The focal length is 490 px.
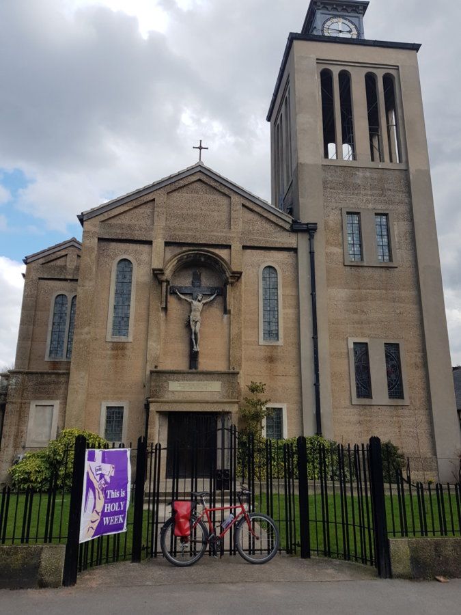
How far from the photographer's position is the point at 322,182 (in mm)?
22453

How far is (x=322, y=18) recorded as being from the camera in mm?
27141

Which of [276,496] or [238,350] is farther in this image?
[238,350]

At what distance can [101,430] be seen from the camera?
18344 millimetres

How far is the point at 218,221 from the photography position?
69.6 ft

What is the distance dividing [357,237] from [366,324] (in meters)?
4.12

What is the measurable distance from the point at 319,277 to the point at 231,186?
220 inches

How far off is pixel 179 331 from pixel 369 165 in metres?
11.8

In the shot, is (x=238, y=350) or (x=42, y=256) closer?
(x=238, y=350)

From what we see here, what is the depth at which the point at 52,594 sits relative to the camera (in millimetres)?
7027

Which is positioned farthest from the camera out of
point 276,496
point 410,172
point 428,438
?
point 410,172

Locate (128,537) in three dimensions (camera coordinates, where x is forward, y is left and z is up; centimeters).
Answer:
(1043, 216, -488)

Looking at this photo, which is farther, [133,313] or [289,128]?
[289,128]

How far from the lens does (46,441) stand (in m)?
18.6

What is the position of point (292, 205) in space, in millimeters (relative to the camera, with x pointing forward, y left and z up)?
(23578, -2985, 4903)

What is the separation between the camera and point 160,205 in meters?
21.0

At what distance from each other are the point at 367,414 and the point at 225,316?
6.90 metres

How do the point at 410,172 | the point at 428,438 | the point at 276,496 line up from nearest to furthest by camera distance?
1. the point at 276,496
2. the point at 428,438
3. the point at 410,172

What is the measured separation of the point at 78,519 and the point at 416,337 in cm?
1673

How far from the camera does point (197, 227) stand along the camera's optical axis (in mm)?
20984

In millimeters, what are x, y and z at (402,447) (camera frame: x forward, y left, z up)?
(19266, -6753, -5480)

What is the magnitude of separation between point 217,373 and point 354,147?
13.0 m

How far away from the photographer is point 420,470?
1902 cm
